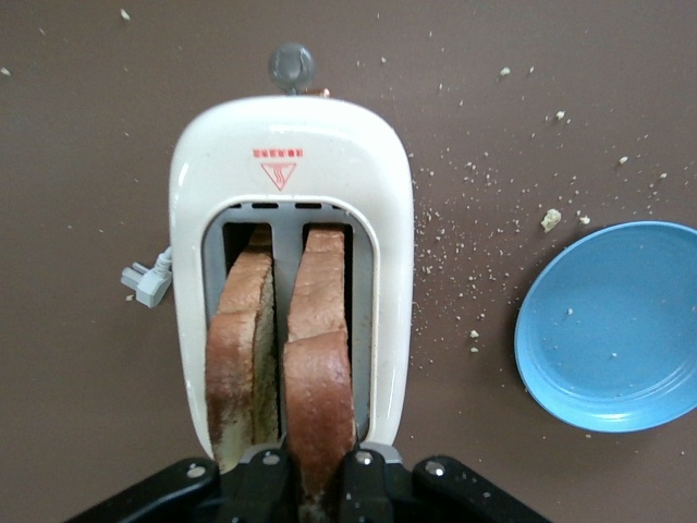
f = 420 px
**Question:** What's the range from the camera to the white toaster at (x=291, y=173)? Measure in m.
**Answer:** 0.204

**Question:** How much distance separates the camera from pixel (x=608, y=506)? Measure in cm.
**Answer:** 44.0

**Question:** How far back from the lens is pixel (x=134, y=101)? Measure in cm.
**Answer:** 35.1

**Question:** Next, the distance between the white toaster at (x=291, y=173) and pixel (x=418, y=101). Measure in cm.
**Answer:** 18.7

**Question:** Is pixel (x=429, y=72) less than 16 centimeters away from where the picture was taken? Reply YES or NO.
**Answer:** NO

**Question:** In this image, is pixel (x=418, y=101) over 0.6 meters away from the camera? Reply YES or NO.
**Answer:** NO

